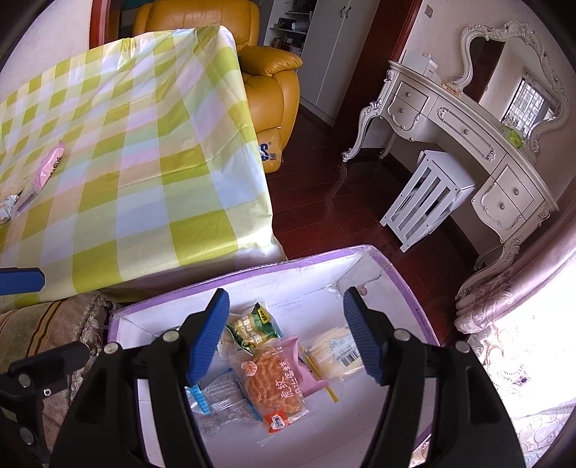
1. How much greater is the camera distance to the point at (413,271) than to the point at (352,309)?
About 36.2 inches
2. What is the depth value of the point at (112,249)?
About 6.1 inches
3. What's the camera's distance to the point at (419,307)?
About 8.5 inches
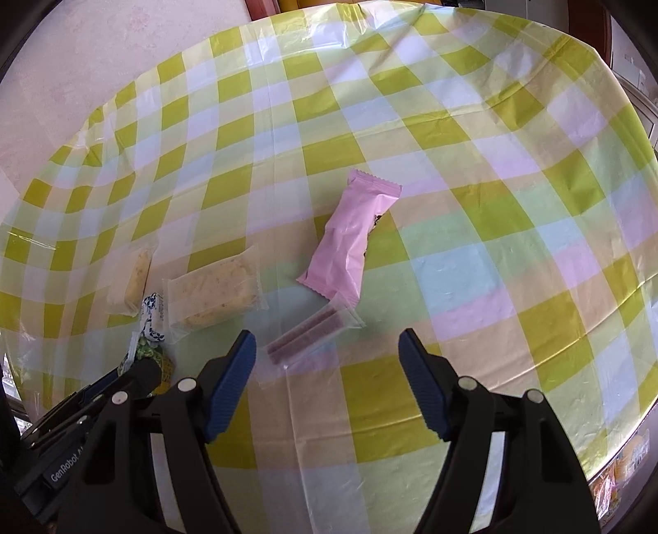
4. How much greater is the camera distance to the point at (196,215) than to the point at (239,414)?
About 4.0 inches
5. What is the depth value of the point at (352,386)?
About 4.9 inches
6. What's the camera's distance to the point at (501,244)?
About 5.8 inches
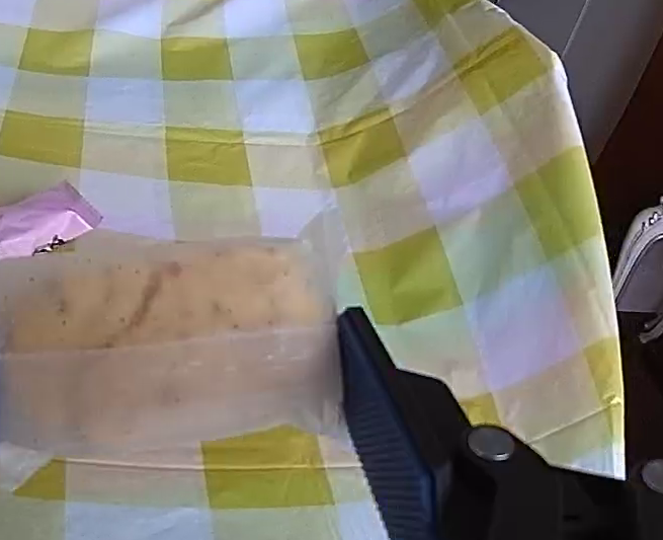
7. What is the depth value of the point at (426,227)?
About 15.5 inches
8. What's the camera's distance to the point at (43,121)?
About 14.8 inches
